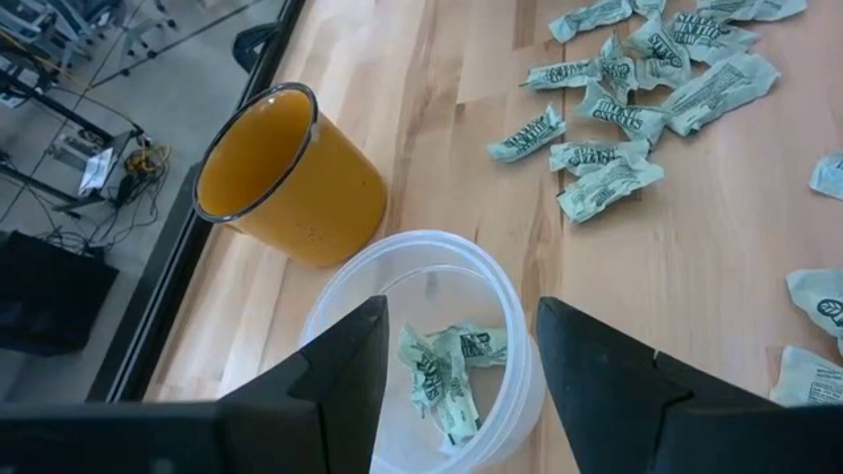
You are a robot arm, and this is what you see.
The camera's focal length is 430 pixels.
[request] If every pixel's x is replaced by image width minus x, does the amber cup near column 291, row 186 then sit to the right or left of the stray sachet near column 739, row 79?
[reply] right
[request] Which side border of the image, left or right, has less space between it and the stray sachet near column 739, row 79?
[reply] right
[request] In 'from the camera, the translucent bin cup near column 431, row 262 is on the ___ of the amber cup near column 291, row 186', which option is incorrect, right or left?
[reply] left
